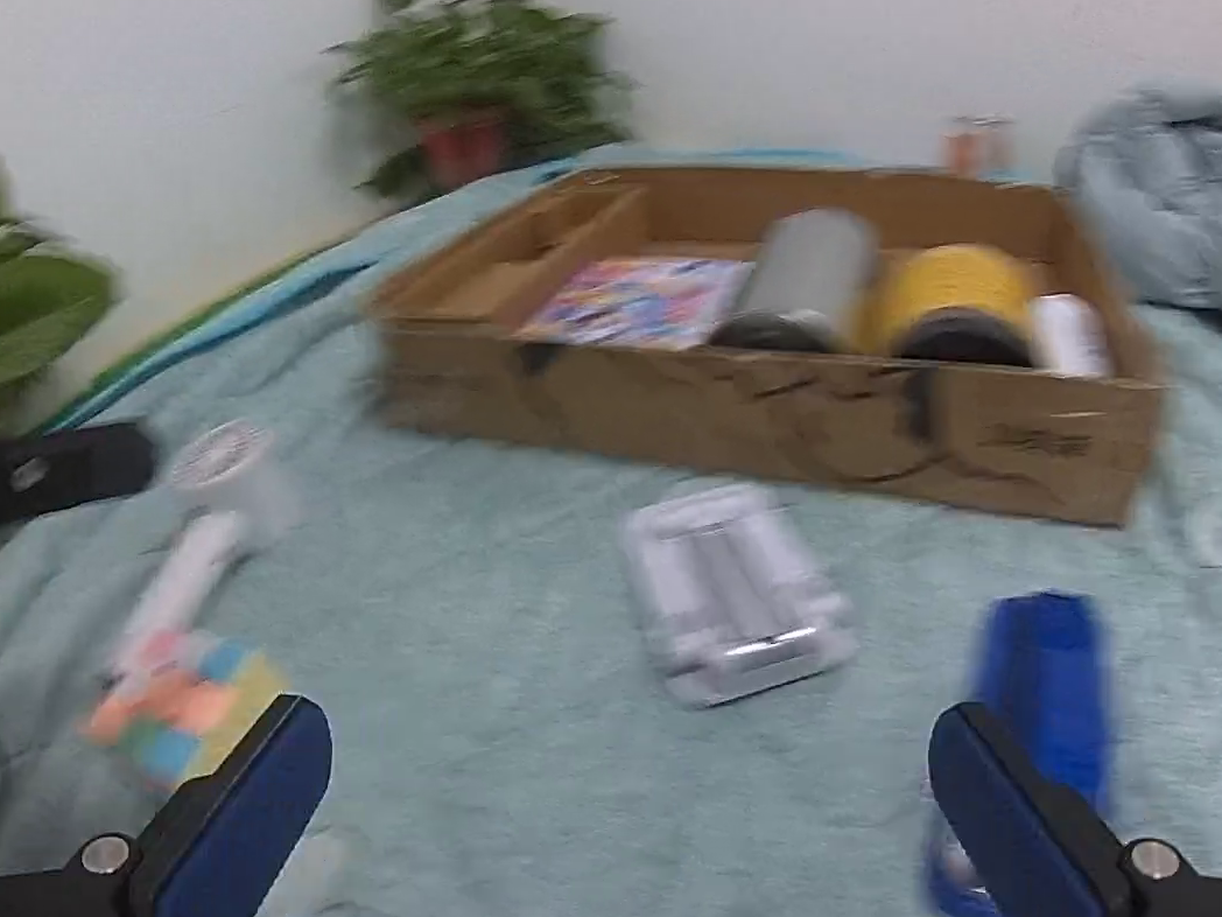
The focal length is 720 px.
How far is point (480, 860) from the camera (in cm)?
19.2
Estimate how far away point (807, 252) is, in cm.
34.1
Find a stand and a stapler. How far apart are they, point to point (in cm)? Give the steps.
Stand: at (734, 593), depth ~ 24.9 cm
Stapler: at (1043, 709), depth ~ 16.5 cm
Offset across the image ~ 7.9 cm
Depth offset = 24.9 - 16.5 = 8.4 cm
Straight-line distance = sqrt(offset across the image**2 + depth offset**2) = sqrt(7.9**2 + 8.4**2) = 11.5 cm
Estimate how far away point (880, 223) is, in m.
0.530
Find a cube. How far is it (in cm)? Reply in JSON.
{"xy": [185, 709], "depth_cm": 18.1}
